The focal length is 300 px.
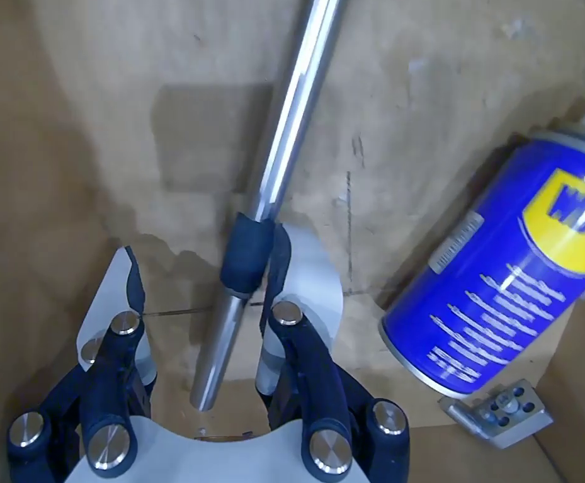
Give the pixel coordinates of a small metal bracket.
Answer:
(502, 418)

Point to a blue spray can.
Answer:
(514,289)

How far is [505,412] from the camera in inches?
6.77

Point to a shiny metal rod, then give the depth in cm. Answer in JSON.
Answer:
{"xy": [300, 83], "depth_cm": 11.6}

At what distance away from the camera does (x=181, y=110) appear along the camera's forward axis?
0.119 meters

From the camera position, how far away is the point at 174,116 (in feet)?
0.394

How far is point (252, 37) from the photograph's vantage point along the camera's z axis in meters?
0.111

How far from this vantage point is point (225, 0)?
0.341 ft

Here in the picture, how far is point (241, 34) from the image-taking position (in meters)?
0.110
